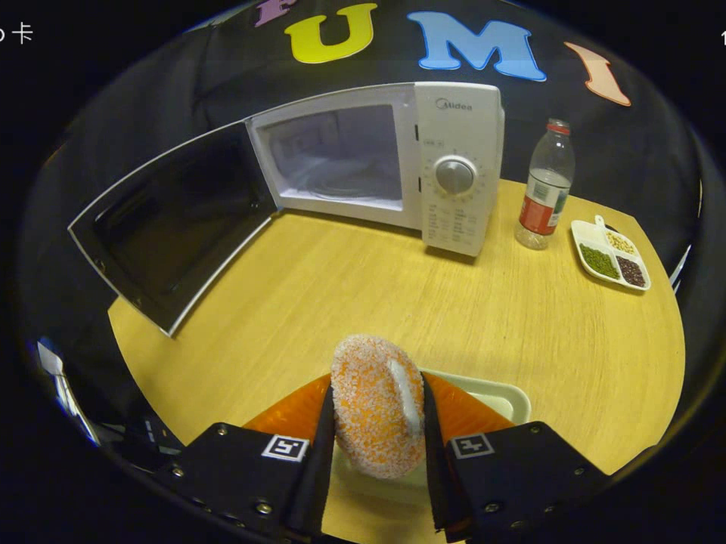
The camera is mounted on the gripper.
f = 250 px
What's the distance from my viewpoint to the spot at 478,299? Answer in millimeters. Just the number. 258
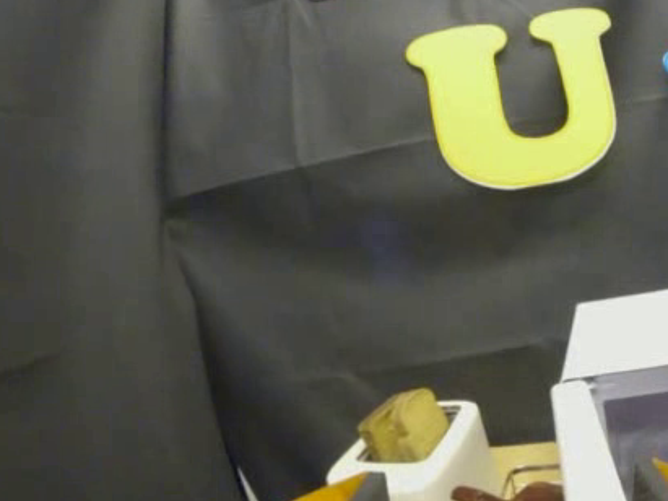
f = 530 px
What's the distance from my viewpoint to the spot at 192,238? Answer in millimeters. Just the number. 937
